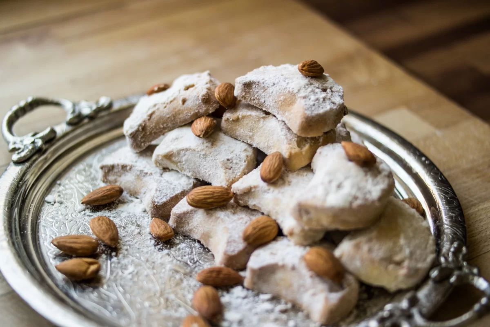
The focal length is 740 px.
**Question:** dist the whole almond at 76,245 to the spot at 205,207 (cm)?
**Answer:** 6.5 centimeters.

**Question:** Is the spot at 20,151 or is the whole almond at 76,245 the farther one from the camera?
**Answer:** The spot at 20,151.

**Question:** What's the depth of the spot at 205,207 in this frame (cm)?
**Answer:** 36.5 centimeters.

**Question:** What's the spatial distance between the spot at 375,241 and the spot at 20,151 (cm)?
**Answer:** 21.0 centimeters.

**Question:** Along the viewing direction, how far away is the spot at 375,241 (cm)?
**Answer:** 33.1 centimeters.

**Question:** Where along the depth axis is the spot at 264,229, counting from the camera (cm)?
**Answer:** 35.0 centimeters.

